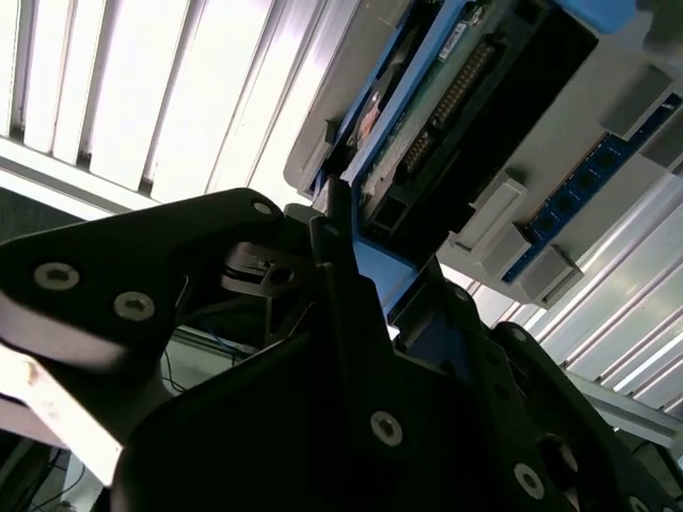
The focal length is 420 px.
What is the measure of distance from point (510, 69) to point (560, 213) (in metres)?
0.184

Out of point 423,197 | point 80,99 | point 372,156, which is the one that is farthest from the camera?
point 80,99

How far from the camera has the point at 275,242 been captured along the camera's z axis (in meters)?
0.108

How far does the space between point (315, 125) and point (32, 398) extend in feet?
0.685

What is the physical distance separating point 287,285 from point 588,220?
0.246 meters

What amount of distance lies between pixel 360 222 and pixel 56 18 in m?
0.220

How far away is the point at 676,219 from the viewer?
283 millimetres

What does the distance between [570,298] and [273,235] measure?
28.8 cm

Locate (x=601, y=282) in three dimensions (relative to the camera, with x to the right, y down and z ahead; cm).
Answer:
(19.4, 2.1, 31.1)

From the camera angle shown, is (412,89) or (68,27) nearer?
(412,89)

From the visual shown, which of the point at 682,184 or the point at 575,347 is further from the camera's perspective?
the point at 575,347

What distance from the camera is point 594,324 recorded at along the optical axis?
1.093 feet

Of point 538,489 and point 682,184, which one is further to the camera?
point 682,184

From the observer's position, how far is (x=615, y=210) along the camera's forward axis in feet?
0.898

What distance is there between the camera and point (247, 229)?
0.324 ft

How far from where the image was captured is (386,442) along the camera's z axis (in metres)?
0.062

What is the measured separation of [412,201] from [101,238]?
0.076m

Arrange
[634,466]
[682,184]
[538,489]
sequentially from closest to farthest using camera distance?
[538,489] < [634,466] < [682,184]

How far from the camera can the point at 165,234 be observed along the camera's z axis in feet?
0.279

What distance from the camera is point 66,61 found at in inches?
9.28

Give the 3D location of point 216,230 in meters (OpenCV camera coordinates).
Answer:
(-0.027, -0.005, 0.092)

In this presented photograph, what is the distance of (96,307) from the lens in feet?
0.212

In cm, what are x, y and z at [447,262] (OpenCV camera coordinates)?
(7.5, 0.7, 29.5)
